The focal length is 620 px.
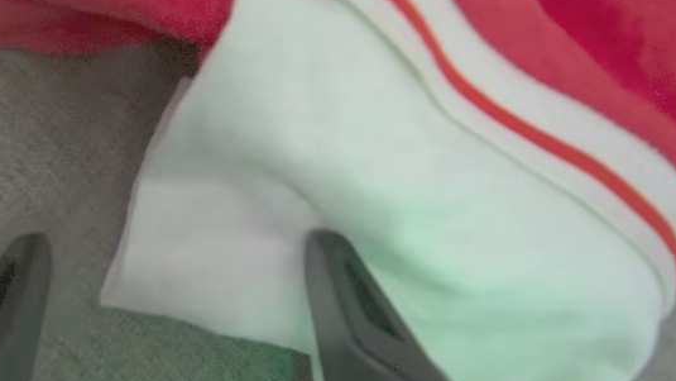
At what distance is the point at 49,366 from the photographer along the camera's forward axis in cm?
11.1

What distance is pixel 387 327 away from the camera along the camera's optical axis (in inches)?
3.53

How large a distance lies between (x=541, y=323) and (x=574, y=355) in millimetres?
11

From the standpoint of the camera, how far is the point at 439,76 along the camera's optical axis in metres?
0.10

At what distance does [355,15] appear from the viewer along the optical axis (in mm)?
88

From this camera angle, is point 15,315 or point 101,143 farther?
point 101,143

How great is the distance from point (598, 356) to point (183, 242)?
72 millimetres

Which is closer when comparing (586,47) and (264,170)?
(264,170)

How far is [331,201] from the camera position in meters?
0.10

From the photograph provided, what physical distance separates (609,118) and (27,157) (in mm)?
101

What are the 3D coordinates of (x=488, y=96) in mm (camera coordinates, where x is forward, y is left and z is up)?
(100, -21, 14)

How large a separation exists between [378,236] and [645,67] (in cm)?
5.9

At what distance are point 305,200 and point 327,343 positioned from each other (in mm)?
21

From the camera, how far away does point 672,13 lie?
124 mm

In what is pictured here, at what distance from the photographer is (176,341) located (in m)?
0.12

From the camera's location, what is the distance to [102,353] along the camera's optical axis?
0.12 m

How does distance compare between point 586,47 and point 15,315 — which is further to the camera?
point 586,47

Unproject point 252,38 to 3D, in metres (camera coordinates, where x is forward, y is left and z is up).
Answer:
(0.082, 0.011, 0.020)

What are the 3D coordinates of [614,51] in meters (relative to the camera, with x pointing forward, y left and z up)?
(0.125, -0.047, 0.025)

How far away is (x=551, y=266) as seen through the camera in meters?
0.11

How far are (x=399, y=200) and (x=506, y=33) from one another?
0.03 meters
